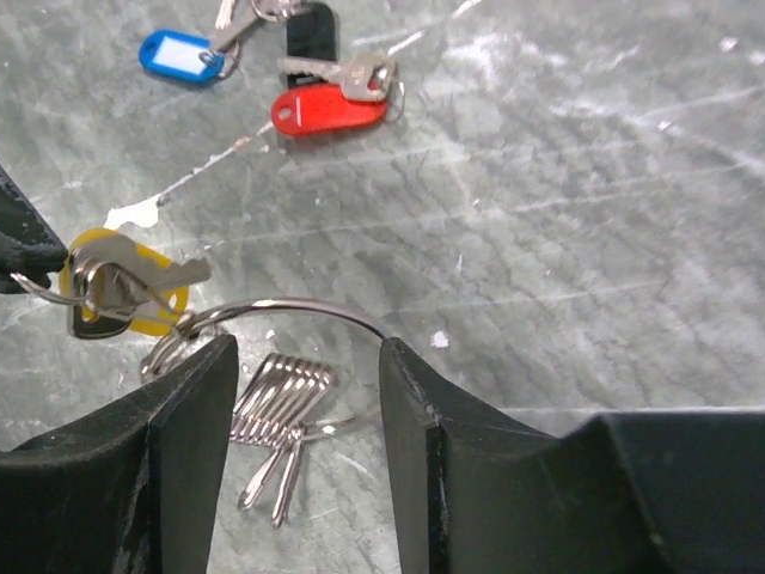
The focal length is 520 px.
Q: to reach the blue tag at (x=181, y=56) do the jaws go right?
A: no
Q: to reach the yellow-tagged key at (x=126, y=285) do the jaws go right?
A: no
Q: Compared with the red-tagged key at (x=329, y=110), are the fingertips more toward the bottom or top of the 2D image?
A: bottom
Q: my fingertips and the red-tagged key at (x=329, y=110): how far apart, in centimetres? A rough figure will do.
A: 11
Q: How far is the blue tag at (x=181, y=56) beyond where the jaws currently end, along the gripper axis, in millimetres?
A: 156
